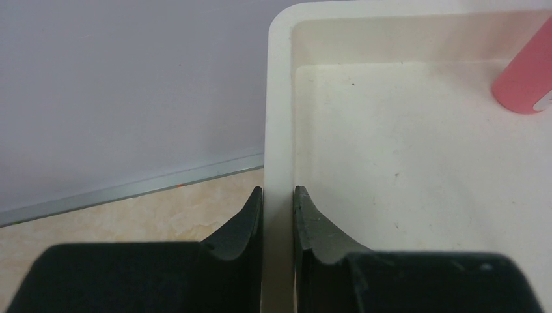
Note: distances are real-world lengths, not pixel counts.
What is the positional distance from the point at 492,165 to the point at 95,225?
1.551 feet

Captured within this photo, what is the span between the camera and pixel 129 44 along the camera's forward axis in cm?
25.6

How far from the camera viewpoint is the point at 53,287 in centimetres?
3.1

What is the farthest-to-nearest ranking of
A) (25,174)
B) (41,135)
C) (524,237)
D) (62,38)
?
(25,174)
(41,135)
(62,38)
(524,237)

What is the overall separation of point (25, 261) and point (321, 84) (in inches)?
18.64

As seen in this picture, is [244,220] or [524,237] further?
[524,237]

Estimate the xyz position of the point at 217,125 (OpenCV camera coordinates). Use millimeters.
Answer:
(-85, -42, 382)

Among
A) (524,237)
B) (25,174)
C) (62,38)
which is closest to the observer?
(524,237)

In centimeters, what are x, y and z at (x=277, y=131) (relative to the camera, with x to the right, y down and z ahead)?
(-0.2, -1.3, 14.5)

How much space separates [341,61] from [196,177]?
1.029 feet

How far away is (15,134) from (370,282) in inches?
16.56

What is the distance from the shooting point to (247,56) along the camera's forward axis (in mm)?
298

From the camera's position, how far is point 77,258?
0.107 ft

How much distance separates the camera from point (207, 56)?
286 mm

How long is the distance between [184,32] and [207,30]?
2.1 centimetres

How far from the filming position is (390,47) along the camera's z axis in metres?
0.189

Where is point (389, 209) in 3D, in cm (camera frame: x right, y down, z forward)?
(6.2, 3.0, 15.9)

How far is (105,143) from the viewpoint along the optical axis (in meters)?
0.362

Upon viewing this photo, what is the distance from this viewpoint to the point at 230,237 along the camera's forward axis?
82 mm

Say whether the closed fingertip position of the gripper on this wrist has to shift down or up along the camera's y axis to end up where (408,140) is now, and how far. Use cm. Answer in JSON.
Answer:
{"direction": "up", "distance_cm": 2.9}

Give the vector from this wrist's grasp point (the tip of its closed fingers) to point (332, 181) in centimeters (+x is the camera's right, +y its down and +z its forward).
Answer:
(3.1, -0.4, 1.8)

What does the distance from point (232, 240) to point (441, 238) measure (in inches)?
5.00

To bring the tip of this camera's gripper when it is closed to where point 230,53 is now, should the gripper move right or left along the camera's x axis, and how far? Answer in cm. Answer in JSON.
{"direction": "left", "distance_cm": 5.2}

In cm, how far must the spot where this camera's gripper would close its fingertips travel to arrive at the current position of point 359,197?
4.8

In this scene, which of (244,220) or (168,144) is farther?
(168,144)

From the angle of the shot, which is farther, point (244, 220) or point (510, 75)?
point (510, 75)

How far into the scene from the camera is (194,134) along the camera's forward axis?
0.386 meters
